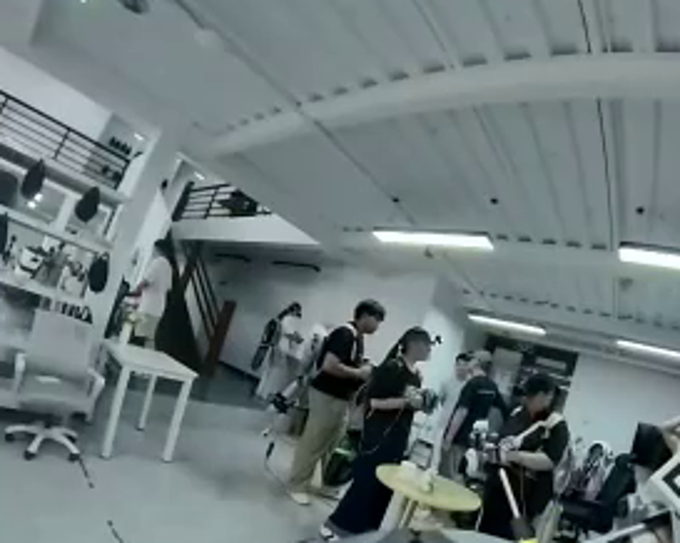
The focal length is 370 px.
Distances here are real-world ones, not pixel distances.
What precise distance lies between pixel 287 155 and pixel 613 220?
2.875m

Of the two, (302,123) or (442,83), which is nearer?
(442,83)

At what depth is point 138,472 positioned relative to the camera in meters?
2.287

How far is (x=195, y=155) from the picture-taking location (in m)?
3.742

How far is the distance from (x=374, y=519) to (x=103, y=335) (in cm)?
261.5

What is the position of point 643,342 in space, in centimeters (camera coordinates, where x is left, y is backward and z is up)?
(-367.9, -363.8, -74.5)

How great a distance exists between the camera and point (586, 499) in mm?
3062

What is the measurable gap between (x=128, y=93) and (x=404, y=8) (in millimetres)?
2590

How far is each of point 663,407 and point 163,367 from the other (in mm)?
5632

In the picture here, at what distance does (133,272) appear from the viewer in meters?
5.075

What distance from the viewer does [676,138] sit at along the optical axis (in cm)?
156.6

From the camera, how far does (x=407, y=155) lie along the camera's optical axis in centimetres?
294.9

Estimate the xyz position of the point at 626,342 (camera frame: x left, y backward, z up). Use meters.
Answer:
(-3.490, -3.754, -0.764)

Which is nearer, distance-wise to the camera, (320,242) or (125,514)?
(125,514)

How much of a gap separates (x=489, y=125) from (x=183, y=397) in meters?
2.880

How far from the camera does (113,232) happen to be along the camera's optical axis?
10.137ft

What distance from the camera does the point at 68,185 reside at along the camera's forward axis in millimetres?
2683

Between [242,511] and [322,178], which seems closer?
[242,511]

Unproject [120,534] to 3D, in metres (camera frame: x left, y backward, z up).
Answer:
(1.179, -1.546, -1.263)

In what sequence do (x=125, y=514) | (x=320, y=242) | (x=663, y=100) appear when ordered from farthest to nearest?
(x=320, y=242), (x=125, y=514), (x=663, y=100)

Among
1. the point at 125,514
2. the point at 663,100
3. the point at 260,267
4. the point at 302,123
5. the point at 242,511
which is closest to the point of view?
the point at 663,100

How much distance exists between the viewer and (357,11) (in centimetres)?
184.8

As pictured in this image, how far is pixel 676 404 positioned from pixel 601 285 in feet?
7.137
